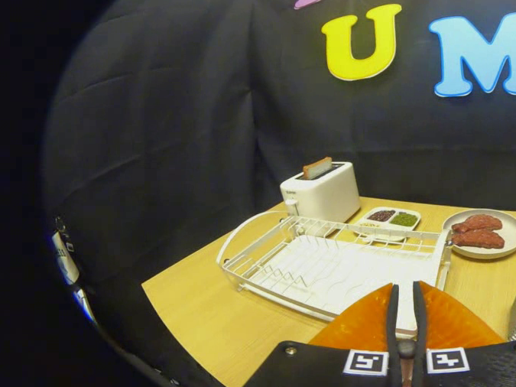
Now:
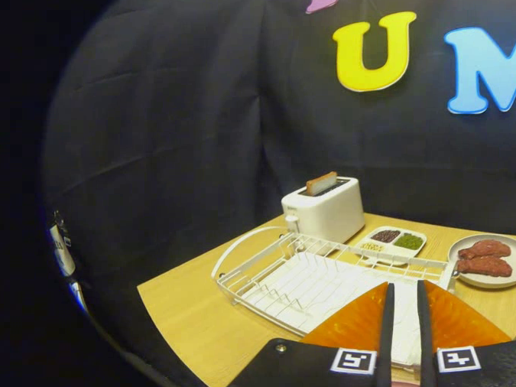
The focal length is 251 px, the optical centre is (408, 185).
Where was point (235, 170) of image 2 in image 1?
[231, 163]
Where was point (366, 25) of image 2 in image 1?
[353, 18]
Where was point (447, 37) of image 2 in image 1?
[432, 27]
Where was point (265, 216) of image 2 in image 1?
[263, 207]
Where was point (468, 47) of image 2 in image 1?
[451, 34]
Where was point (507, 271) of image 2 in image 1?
[499, 243]
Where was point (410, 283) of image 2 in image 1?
[406, 259]
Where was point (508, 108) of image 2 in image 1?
[492, 90]
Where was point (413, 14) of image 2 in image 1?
[399, 6]
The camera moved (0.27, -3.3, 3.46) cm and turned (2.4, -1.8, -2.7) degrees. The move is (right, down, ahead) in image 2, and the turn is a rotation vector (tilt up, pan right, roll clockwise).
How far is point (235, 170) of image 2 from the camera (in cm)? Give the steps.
In image 1: (231, 163)
Lens distortion: too large to triangulate
Depth by eye ≈ 90.1 cm
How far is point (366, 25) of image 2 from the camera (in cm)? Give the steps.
In image 1: (353, 18)
Lens distortion: too large to triangulate
Depth by eye ≈ 69.2 cm
